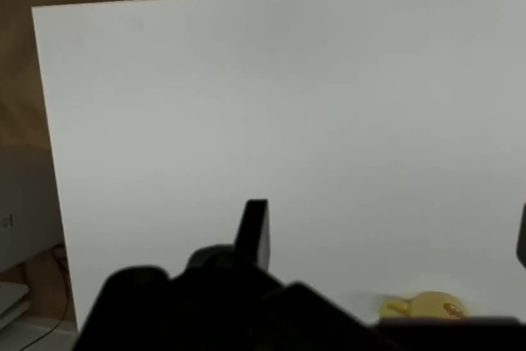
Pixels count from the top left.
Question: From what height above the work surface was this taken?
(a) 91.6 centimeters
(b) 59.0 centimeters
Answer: b

